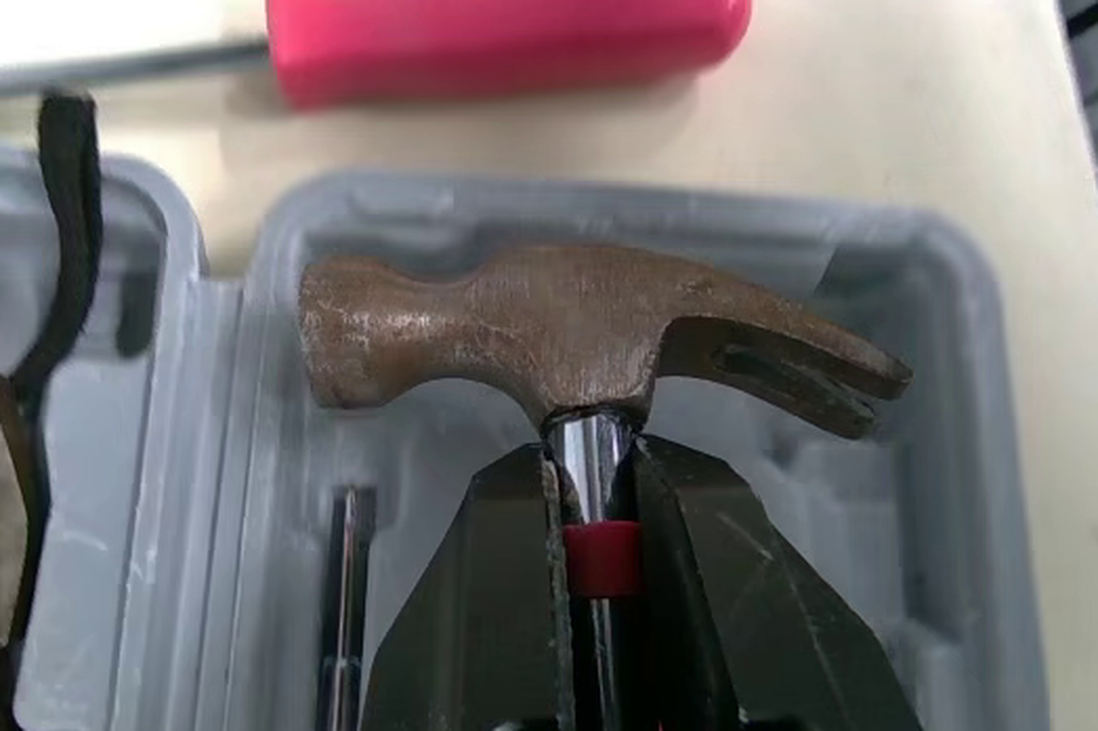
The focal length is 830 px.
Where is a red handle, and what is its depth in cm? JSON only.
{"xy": [538, 24], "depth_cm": 15.0}
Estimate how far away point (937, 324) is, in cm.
13.7
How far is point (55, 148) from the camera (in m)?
0.12
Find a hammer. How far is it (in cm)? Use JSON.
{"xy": [569, 328], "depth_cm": 10.2}
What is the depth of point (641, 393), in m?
0.10
